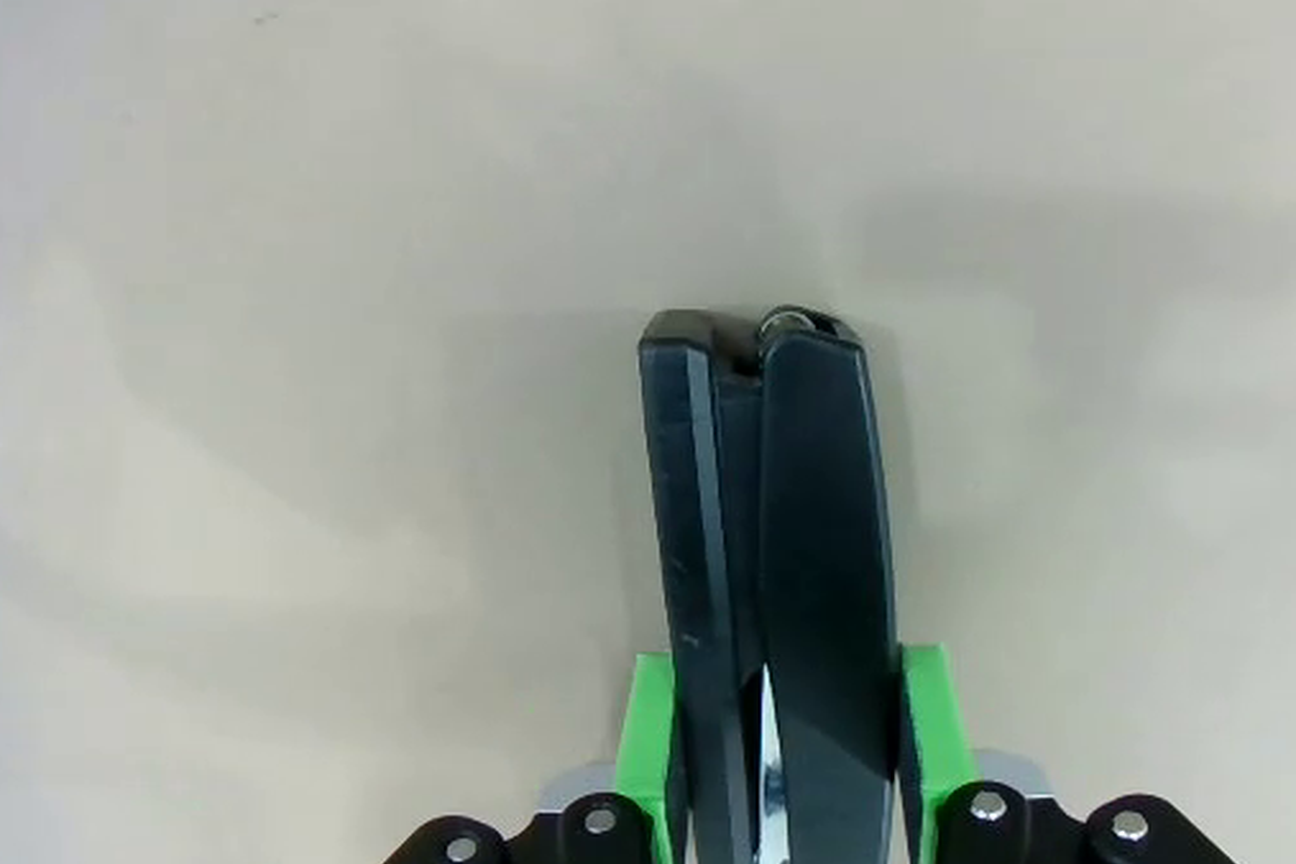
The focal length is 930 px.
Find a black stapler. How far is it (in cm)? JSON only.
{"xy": [775, 581], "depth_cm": 13.1}
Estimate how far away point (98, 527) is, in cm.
17.4
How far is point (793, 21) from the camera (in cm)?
14.2
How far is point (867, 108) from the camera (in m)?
0.145
